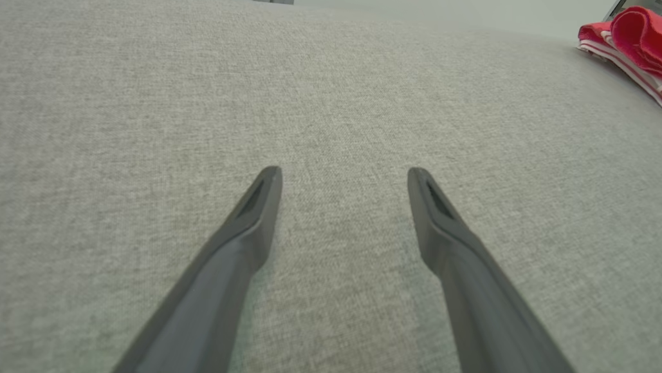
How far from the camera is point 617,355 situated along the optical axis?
10.2 cm

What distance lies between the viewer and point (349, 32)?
22.9 centimetres

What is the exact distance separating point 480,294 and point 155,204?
9.5cm

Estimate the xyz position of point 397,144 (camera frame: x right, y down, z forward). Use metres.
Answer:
(0.032, -0.020, 0.145)

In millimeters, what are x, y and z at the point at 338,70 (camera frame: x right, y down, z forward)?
(5, -69, 180)

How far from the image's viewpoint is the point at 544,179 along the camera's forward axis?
5.97 inches

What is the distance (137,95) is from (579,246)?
198mm

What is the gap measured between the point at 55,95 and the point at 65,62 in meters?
0.03

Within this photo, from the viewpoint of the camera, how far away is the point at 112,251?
89 mm

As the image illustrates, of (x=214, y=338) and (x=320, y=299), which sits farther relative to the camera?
(x=320, y=299)

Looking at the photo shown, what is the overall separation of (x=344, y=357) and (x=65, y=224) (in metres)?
0.09

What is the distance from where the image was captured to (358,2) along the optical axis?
57.9 centimetres

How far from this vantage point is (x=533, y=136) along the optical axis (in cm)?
17.6

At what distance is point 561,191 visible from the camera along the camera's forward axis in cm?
14.9

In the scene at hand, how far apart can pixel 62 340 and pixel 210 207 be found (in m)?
0.05

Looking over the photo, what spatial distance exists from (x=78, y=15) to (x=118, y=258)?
17.1 cm

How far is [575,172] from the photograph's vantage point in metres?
0.16

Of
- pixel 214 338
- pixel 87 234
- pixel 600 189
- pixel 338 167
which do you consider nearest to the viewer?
pixel 214 338

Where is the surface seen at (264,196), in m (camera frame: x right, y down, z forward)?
(-0.018, 0.003, 0.088)

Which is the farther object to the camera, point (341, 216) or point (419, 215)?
point (341, 216)

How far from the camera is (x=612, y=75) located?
1.044 feet

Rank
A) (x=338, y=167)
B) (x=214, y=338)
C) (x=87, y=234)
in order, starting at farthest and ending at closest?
(x=338, y=167)
(x=87, y=234)
(x=214, y=338)

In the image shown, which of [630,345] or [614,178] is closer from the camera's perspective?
[630,345]
